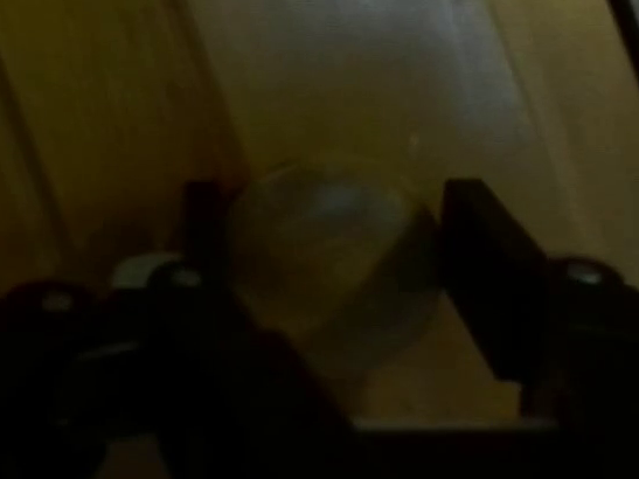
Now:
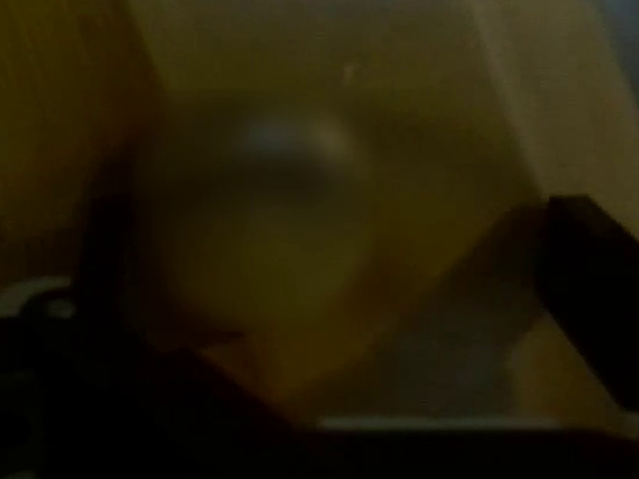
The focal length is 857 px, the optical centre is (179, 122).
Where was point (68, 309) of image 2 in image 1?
on the gripper
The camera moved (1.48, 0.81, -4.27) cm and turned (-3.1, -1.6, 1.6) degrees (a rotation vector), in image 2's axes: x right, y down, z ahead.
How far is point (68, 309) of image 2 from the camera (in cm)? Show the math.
Match in image 1: it moves with the camera, so can't triangulate
Estimated depth ≈ 11.8 cm
